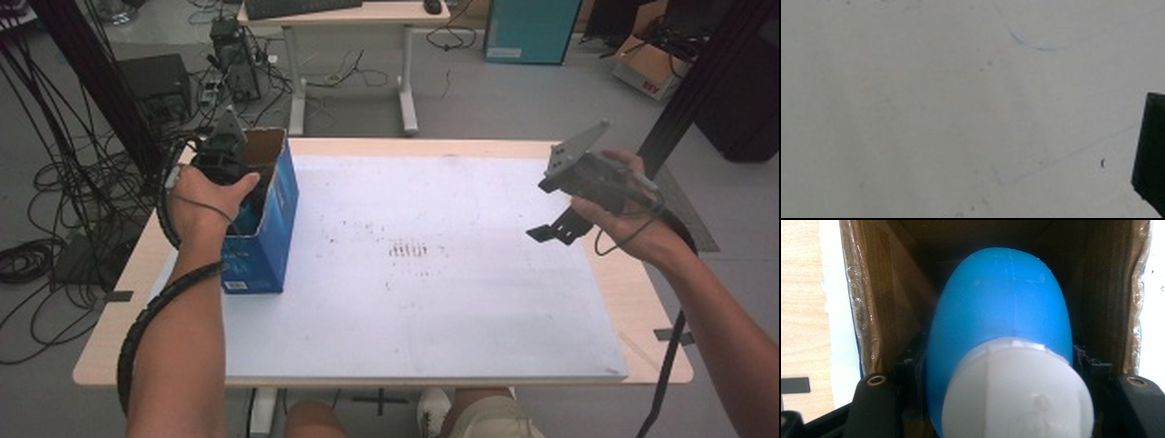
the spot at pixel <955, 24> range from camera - 29.9 cm
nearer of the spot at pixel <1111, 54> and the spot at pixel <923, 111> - the spot at pixel <923, 111>
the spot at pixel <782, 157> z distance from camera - 24.8 cm
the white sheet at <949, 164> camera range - 28.0 cm
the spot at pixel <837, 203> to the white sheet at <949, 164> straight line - 7.6 cm
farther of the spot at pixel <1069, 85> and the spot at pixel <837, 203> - the spot at pixel <1069, 85>
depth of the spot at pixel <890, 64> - 27.9 cm
